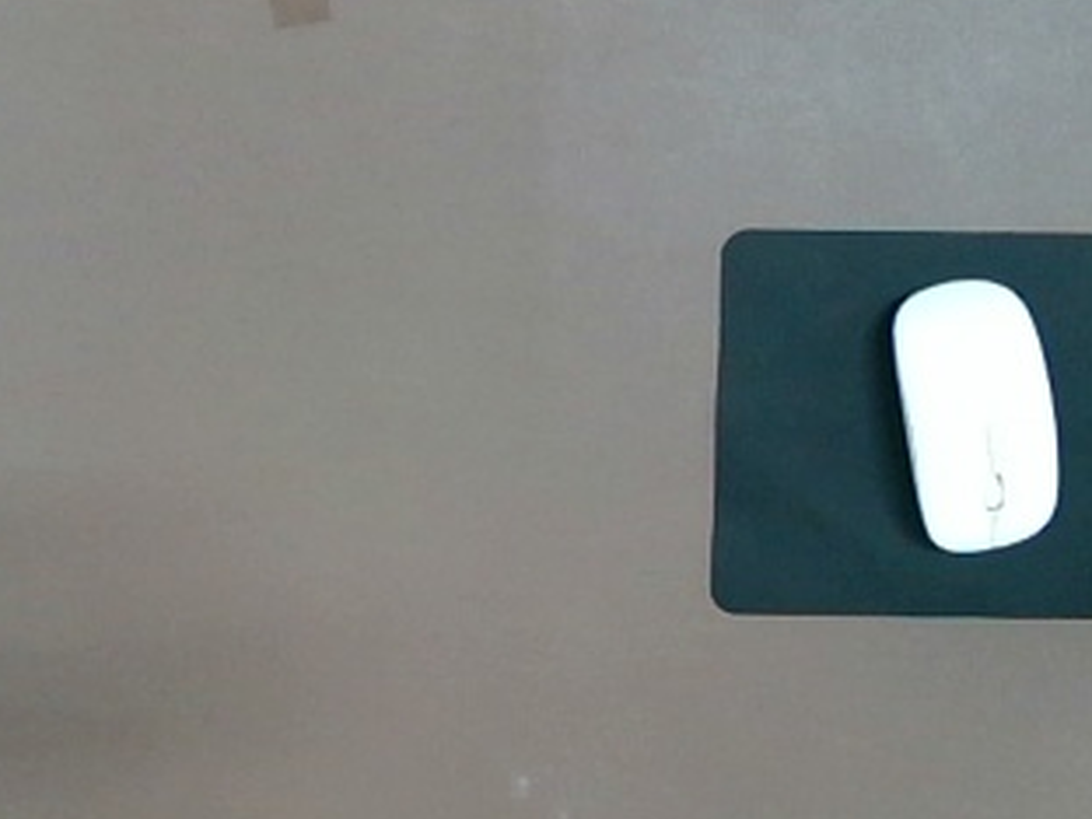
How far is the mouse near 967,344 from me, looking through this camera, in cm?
about 54.5 centimetres
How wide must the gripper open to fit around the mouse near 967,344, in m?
about 0.059 metres
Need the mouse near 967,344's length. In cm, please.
about 11.0 centimetres
